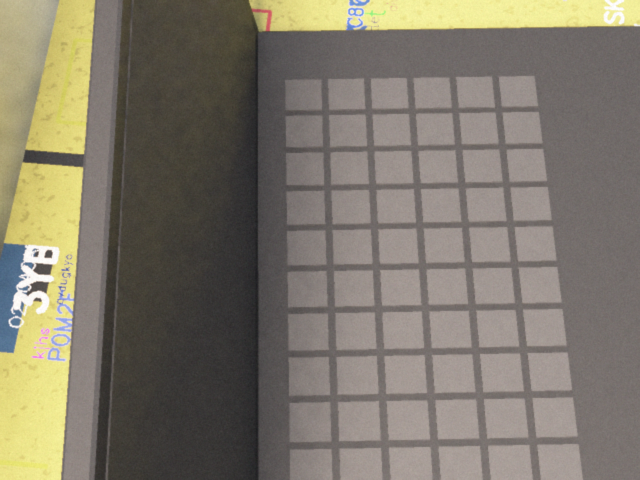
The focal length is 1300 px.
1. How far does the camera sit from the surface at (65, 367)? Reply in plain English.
52.9 cm.
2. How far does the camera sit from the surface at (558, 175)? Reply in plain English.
55.8 cm.
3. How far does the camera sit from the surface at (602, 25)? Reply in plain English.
61.0 cm.
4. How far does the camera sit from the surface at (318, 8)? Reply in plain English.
61.3 cm.
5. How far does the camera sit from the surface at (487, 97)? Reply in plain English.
57.5 cm.
